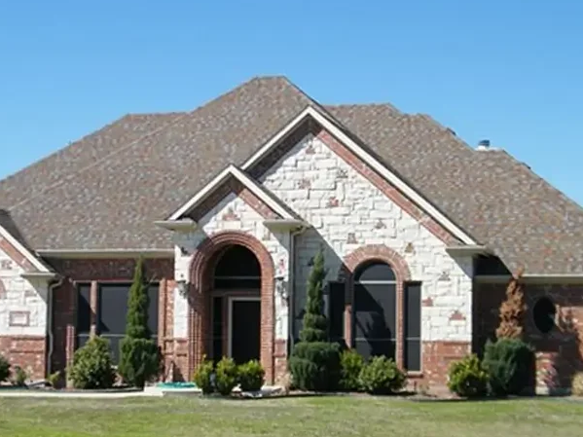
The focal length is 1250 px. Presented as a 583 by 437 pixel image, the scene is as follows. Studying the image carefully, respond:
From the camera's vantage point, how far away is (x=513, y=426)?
80.1 feet

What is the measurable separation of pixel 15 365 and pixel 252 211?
8.44m

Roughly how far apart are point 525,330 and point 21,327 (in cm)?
1410

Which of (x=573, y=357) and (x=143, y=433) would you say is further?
(x=573, y=357)

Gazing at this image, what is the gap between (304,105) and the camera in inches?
1584

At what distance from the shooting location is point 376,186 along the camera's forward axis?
3364 centimetres

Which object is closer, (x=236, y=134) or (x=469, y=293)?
(x=469, y=293)

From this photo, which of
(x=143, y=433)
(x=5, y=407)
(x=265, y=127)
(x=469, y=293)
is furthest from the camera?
(x=265, y=127)

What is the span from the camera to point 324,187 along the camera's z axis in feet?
111

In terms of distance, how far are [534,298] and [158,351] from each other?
1040 centimetres

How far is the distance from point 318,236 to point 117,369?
21.7 feet

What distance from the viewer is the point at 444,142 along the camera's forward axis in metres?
40.1

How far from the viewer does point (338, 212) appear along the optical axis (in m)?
33.7

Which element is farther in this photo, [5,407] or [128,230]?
[128,230]

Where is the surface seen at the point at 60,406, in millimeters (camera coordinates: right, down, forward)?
(-5095, 4149, 27472)

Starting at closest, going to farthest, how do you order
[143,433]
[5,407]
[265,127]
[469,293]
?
[143,433], [5,407], [469,293], [265,127]

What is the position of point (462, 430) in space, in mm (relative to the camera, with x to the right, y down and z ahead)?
(3222, 3991, 23496)

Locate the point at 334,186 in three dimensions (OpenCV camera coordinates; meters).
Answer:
(1.16, -0.87, 33.90)

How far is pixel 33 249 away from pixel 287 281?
7.88 m

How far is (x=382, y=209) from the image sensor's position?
33510mm

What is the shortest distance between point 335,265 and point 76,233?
26.1 feet

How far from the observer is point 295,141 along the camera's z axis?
34307 millimetres

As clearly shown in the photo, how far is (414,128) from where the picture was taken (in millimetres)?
40839
